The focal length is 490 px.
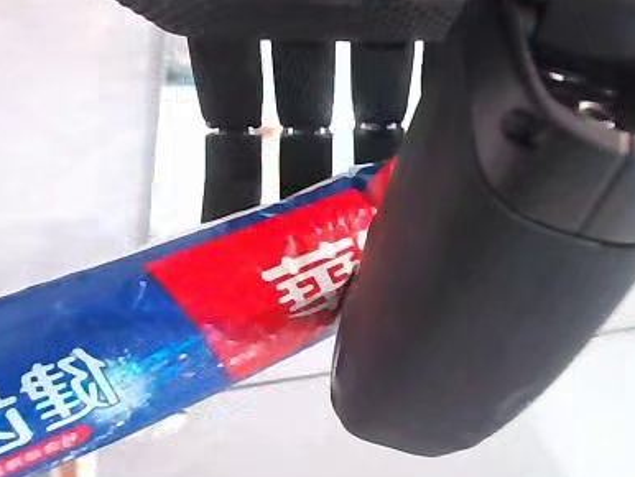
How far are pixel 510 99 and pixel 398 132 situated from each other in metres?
0.082

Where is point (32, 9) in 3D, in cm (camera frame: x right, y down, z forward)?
(-19.1, -15.5, 34.3)

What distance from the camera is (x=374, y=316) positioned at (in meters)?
0.076

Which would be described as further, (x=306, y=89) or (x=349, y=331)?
(x=306, y=89)

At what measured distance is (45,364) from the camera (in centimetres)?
8.8

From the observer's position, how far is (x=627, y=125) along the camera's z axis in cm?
5.0

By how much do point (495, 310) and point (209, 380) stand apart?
0.196 feet

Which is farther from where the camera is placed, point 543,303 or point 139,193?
point 139,193

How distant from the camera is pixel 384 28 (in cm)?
7.8

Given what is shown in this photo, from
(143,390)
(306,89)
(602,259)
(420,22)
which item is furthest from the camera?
(306,89)

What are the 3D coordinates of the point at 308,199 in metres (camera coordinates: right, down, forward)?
(-0.002, -0.008, 0.106)

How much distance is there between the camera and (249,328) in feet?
0.321

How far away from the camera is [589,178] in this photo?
0.046 meters

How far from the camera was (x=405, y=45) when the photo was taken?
11.0 centimetres

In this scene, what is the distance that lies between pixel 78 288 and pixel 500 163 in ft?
0.252

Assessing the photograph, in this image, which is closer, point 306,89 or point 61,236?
point 306,89

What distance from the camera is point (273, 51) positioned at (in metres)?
0.118

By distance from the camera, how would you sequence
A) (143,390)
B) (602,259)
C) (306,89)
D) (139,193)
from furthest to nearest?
(139,193) → (306,89) → (143,390) → (602,259)

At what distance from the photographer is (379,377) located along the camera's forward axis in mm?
80

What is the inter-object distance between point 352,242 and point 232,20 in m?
0.048

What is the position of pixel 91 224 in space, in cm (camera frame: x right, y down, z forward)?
(-19.1, -1.3, 44.4)

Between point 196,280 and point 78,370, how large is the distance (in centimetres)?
2.3
